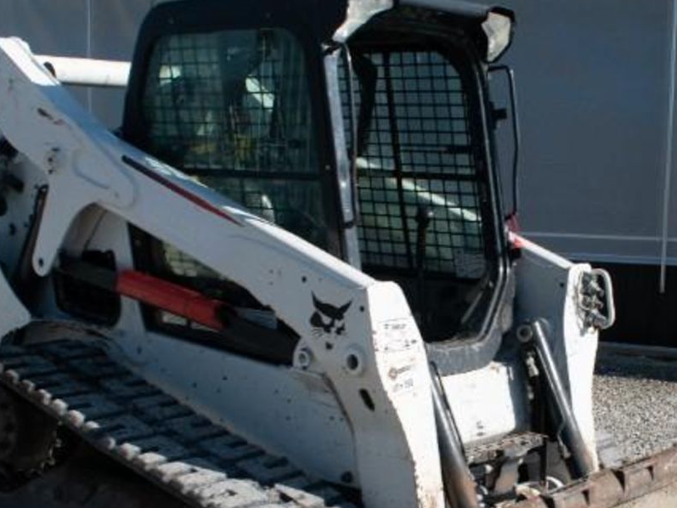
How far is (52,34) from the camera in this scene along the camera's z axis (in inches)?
538

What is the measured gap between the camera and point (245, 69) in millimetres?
5359

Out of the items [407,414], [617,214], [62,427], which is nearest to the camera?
[407,414]

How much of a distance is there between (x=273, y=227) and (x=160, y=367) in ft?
2.85

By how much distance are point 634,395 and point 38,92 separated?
17.8 ft

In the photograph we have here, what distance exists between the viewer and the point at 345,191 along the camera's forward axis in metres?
5.06

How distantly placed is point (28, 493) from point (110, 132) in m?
1.48

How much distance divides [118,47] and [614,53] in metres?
4.67

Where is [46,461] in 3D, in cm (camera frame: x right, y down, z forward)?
(-115, 82, 554)

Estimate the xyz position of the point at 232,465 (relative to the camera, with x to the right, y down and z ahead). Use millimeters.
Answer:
(-367, 734, 4815)

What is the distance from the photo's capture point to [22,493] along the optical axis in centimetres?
552

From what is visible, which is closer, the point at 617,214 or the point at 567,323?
the point at 567,323

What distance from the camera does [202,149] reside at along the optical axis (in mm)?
5565

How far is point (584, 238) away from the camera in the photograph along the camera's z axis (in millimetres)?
11772

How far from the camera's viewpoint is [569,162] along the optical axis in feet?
38.8

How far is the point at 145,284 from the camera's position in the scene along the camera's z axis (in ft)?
18.1

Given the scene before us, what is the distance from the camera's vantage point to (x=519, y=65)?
11.9 meters

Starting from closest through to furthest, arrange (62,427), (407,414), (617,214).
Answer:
(407,414) < (62,427) < (617,214)

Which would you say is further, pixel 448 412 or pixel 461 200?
pixel 461 200

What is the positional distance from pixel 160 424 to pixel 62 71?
2287 mm

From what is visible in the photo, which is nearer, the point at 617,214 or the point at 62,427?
the point at 62,427

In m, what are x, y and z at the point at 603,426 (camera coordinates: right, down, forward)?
(1.71, 1.11, 8.80)

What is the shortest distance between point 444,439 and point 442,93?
1.77m
